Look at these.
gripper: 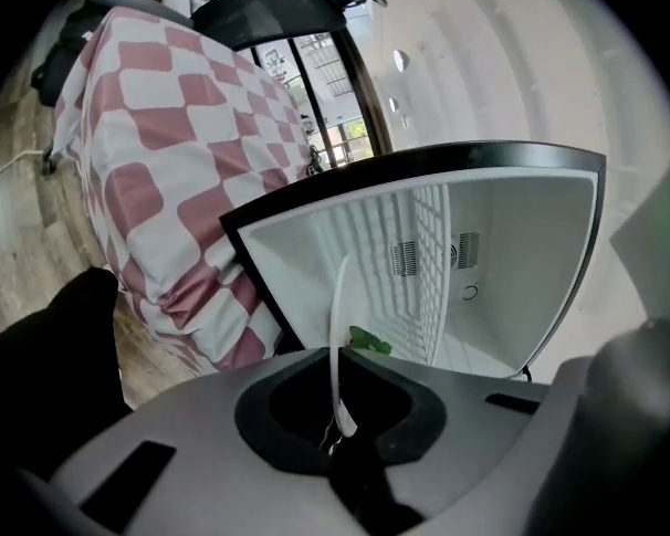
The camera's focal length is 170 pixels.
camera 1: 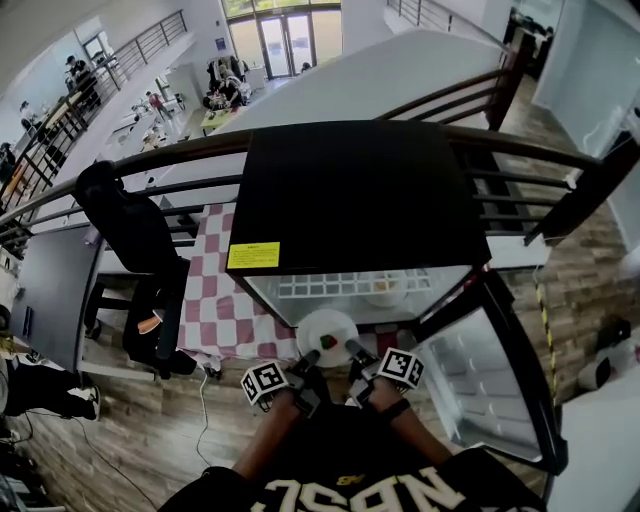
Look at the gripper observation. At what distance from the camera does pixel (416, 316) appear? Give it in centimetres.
42.3 cm, roughly.
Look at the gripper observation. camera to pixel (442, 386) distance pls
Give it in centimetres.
Close to 5.3 cm.
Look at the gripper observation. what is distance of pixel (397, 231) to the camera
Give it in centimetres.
The depth is 33.7 cm.
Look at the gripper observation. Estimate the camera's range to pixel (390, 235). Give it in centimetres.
It's 34.5 cm away.
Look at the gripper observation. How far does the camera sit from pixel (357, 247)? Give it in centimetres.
The camera is 37.5 cm from pixel (357, 247).
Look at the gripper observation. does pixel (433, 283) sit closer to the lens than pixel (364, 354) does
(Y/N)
N
